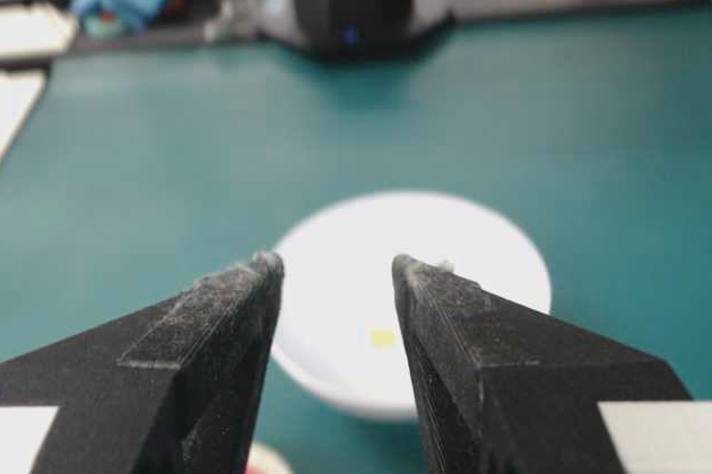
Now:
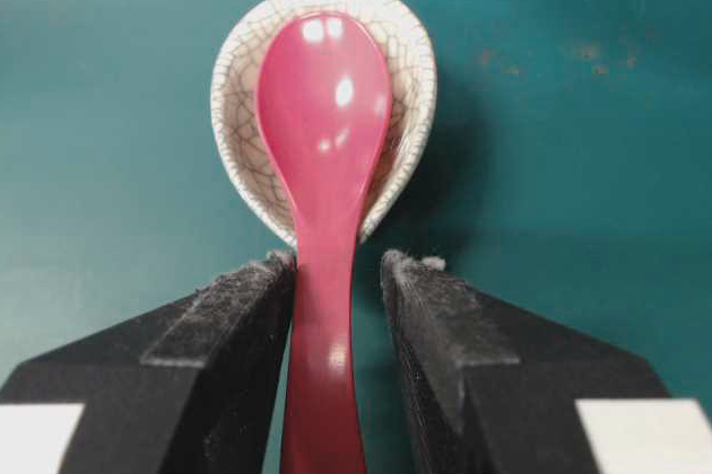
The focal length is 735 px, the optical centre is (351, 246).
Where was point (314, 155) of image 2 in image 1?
out of view
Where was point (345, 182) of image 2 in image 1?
out of view
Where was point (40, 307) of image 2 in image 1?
out of view
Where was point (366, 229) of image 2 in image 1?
out of view
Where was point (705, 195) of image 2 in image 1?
out of view
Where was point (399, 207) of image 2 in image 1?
out of view
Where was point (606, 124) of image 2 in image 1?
out of view
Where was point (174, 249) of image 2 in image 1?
out of view
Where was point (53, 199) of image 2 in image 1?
out of view
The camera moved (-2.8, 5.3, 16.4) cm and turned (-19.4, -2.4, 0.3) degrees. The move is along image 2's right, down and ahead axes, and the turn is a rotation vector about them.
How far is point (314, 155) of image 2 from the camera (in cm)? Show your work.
Same point in image 1: out of view, so can't triangulate
Estimated depth ≈ 19.6 cm
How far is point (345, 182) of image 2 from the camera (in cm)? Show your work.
Same point in image 1: out of view, so can't triangulate
Estimated depth ≈ 19.0 cm
